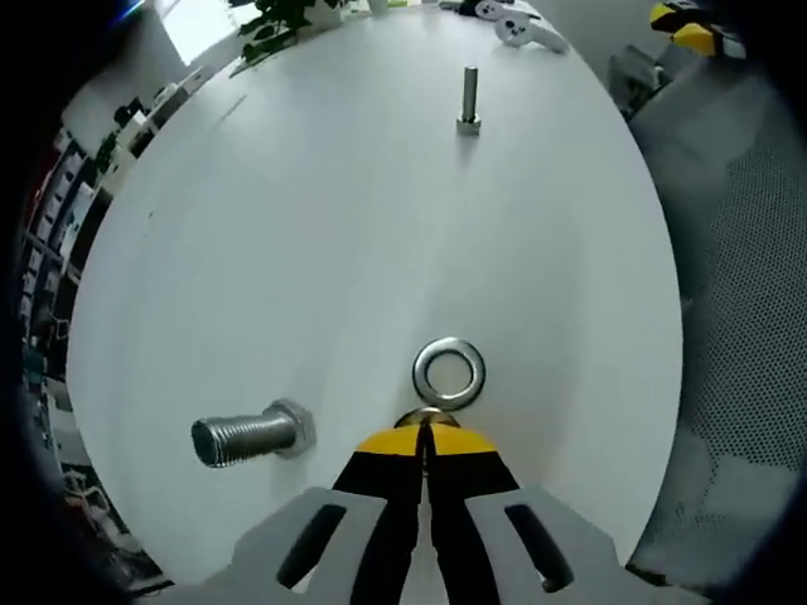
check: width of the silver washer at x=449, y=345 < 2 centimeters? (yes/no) no
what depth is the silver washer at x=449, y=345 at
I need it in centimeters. approx. 13 centimeters
